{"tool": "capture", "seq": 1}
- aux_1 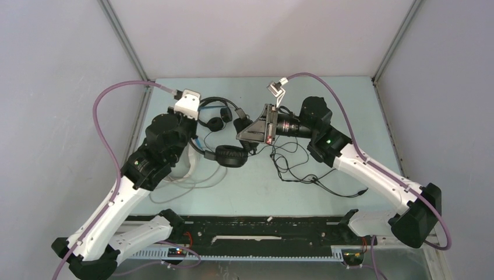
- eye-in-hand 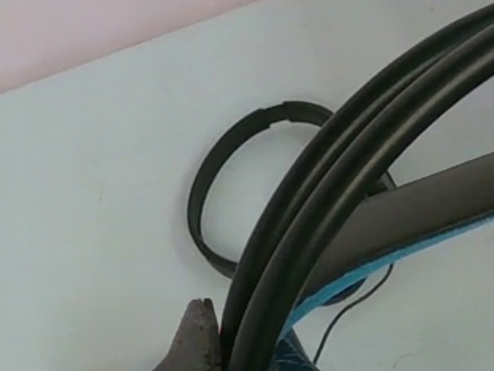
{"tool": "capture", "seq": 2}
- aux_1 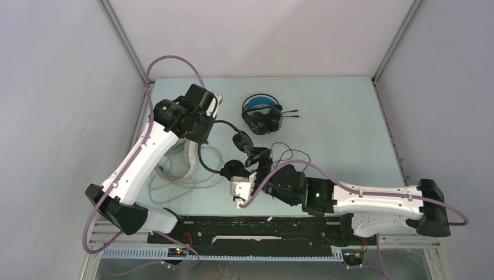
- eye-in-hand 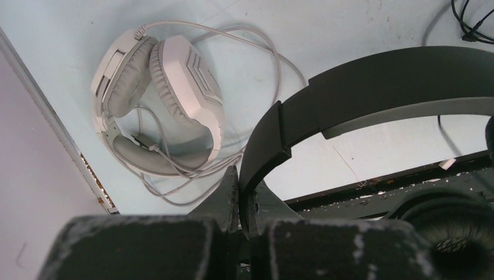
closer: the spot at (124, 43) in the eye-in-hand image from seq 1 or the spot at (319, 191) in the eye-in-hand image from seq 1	the spot at (319, 191) in the eye-in-hand image from seq 1
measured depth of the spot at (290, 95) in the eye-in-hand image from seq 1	62.3 cm
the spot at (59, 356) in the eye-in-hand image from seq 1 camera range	54.2 cm
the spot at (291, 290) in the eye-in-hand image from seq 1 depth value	10.3 cm
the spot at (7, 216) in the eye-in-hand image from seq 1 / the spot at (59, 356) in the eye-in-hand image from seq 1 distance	16.1 cm
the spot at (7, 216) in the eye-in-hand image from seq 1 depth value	63.7 cm
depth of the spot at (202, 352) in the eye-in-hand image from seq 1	11.0 cm
